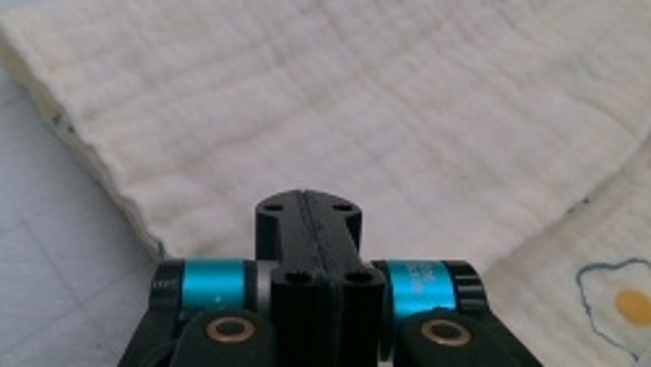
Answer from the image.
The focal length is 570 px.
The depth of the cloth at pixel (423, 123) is 17.2 centimeters.
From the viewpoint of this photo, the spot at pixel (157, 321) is 7.6 centimeters away.
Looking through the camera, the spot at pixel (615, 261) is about 16.6 centimeters away.
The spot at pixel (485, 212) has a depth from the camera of 16.1 centimeters.
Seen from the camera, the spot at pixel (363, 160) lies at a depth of 15.8 centimeters.
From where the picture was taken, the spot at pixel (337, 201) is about 10.1 centimeters away.
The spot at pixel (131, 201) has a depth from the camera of 12.8 centimeters.
